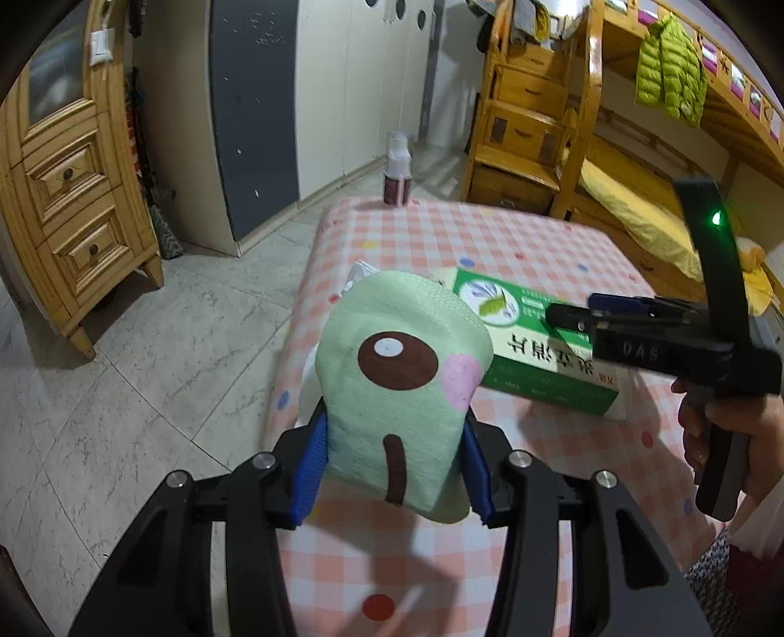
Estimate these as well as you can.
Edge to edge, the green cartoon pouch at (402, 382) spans two inches.
